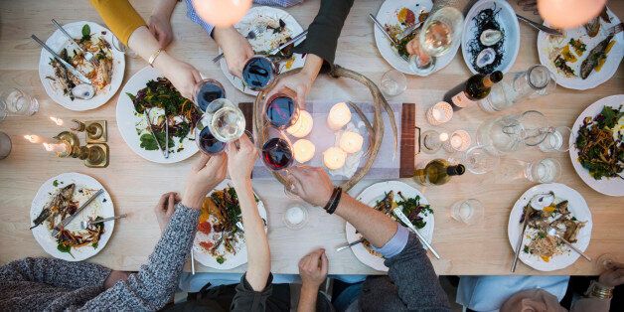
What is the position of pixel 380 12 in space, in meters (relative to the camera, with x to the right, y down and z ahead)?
(0.29, -0.60, 1.60)

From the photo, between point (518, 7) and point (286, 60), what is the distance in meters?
1.04

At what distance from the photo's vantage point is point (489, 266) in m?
1.67

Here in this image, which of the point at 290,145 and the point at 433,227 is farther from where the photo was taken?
the point at 433,227

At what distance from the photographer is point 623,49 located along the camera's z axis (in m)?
1.65

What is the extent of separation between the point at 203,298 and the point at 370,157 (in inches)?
37.4

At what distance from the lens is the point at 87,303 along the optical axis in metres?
1.42

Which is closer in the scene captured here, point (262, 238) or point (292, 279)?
point (262, 238)

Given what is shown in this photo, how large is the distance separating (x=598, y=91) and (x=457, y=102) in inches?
26.7

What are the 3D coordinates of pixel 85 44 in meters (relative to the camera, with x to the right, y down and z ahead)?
(-0.96, -0.47, 1.62)

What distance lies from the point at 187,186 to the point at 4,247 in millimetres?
944

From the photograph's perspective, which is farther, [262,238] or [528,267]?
[528,267]

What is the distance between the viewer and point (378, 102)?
1484 millimetres

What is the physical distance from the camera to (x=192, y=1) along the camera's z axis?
153cm

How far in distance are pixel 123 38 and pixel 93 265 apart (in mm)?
949

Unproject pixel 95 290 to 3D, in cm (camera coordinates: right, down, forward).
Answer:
(-89, 56, 158)

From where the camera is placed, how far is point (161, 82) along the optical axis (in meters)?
1.59

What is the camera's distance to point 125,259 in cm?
163

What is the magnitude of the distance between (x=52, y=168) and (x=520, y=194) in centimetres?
203

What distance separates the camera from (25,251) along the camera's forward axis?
1.65 m

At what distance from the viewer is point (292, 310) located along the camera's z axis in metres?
2.13
